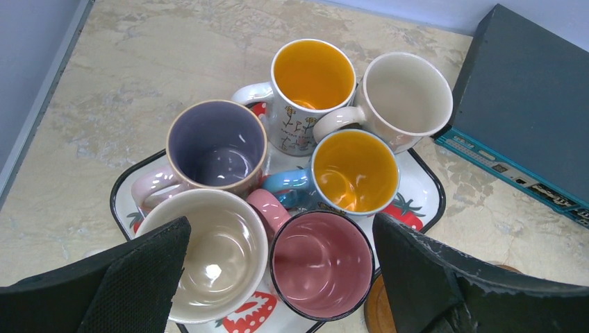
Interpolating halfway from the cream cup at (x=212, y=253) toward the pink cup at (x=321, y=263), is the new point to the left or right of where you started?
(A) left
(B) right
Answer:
B
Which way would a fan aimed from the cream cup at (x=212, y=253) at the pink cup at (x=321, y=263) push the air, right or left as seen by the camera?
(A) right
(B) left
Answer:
A
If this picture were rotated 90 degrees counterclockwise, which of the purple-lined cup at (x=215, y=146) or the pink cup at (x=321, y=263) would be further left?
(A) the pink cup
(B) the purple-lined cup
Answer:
B
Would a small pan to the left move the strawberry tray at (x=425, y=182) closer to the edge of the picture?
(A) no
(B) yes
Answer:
B
